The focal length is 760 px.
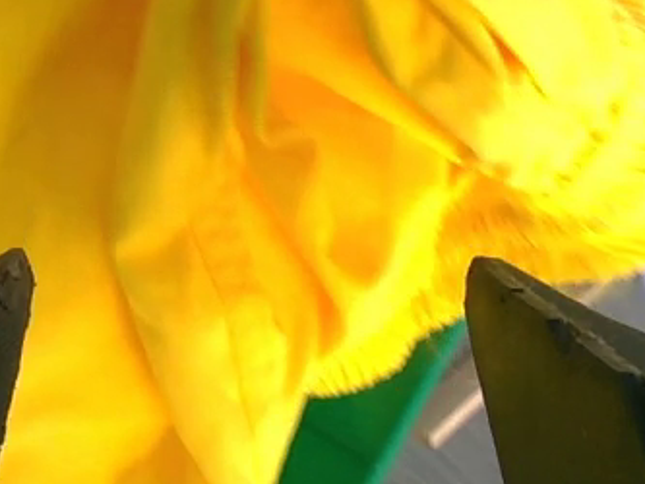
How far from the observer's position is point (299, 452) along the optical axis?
355 mm

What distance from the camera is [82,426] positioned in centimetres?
17.3

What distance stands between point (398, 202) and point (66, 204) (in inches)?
3.39

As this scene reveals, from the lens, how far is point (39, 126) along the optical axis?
155mm

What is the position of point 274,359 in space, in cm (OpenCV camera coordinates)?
(-1.2, 2.8, 18.6)

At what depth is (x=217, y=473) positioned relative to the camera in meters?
0.181

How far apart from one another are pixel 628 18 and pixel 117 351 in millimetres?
150

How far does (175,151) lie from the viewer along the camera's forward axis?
0.152 meters

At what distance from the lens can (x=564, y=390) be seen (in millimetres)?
109

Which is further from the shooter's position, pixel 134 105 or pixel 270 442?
pixel 270 442

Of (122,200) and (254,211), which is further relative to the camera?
(254,211)

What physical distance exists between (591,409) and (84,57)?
0.116m

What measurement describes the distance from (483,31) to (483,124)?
0.064 ft

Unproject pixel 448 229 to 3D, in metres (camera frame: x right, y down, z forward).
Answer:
(0.040, -0.004, 0.250)

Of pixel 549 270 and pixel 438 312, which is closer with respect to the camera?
pixel 549 270

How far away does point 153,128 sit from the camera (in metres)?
0.148

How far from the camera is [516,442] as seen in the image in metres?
0.129

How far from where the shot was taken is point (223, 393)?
0.583 ft

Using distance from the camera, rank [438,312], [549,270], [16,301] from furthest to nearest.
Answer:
[438,312] → [549,270] → [16,301]

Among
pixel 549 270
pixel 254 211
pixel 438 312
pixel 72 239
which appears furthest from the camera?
pixel 438 312

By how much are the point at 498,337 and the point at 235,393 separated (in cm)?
6.9

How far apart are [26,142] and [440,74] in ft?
0.283

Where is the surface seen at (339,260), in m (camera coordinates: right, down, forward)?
(0.004, 0.004, 0.188)
